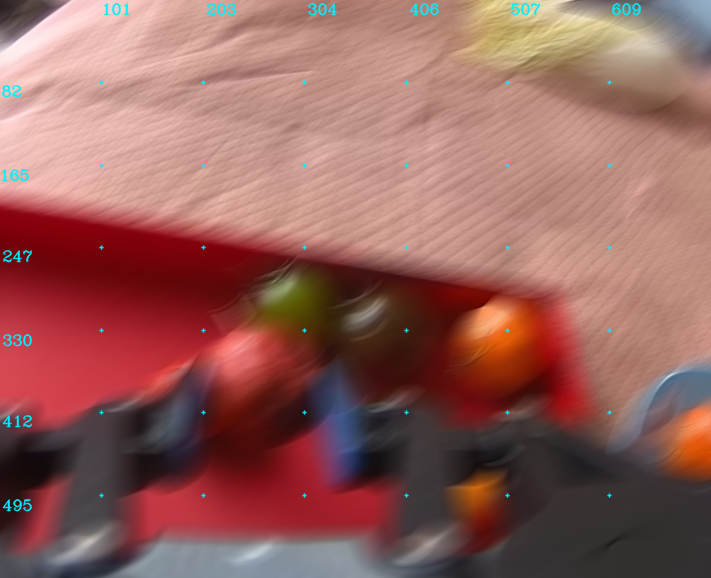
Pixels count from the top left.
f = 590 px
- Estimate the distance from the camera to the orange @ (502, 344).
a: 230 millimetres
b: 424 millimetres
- a: 230 millimetres
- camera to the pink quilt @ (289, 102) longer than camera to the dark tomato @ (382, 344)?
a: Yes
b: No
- a: Yes
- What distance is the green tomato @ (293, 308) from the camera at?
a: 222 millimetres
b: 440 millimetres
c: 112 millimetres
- a: 222 millimetres
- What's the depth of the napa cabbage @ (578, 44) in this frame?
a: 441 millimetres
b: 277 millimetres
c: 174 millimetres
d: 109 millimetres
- a: 441 millimetres
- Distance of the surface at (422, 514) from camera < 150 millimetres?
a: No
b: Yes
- b: Yes
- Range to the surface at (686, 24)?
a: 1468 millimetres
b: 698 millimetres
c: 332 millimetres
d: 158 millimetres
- b: 698 millimetres
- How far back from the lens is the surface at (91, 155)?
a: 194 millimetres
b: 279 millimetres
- b: 279 millimetres
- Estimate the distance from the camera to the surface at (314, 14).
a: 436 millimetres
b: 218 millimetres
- a: 436 millimetres
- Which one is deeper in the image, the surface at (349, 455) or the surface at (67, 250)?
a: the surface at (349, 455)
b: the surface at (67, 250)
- b: the surface at (67, 250)
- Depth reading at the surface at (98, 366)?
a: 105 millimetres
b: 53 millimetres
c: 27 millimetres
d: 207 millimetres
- d: 207 millimetres
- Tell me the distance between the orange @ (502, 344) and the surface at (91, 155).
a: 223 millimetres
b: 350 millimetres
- a: 223 millimetres
